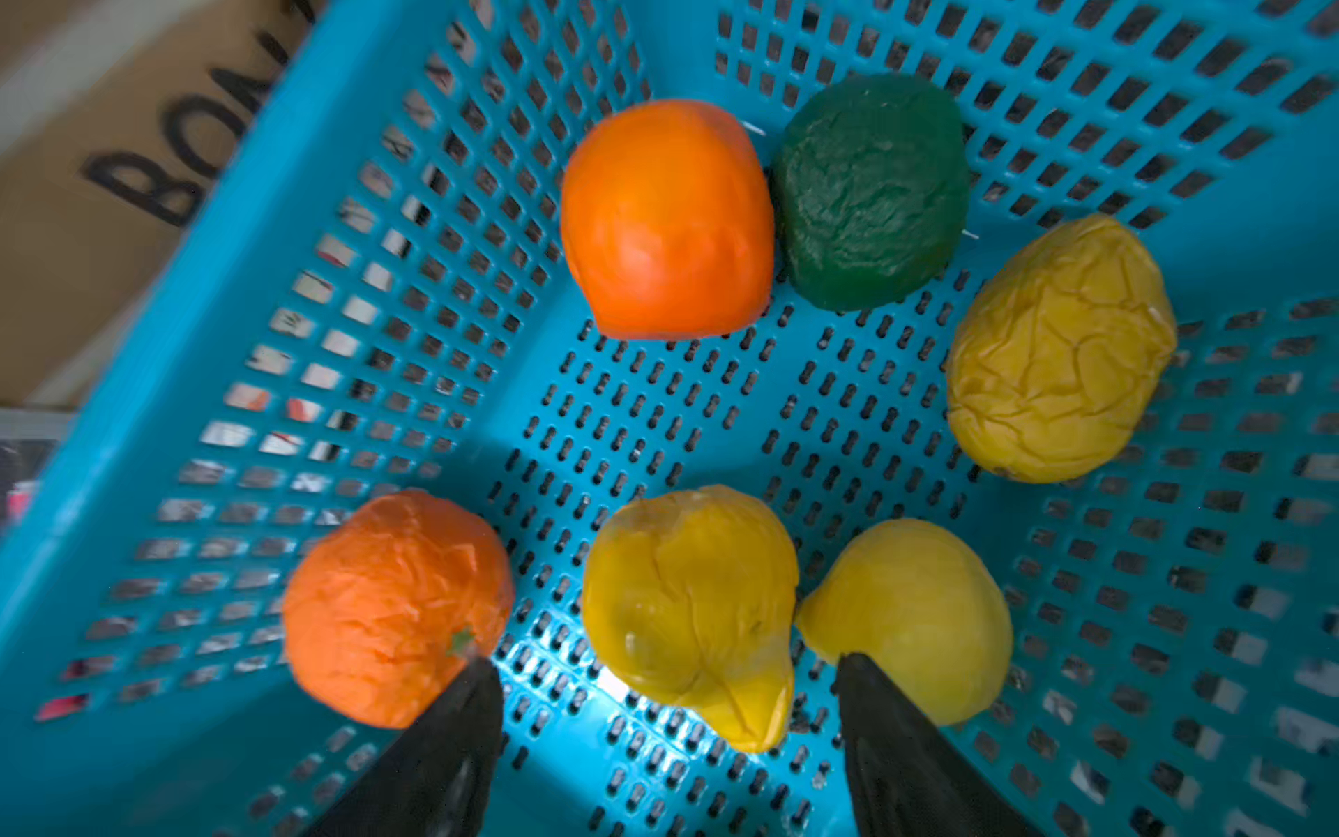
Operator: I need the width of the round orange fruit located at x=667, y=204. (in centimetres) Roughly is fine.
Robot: 7 cm
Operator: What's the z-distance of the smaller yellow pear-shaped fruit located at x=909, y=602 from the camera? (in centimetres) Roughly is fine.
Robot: 13 cm
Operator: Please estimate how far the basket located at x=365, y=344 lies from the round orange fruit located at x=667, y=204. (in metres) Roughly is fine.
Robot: 0.10 m
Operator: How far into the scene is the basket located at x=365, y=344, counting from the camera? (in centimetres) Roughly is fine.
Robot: 14 cm
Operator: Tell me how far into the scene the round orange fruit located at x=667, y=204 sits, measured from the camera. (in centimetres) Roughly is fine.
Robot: 13 cm
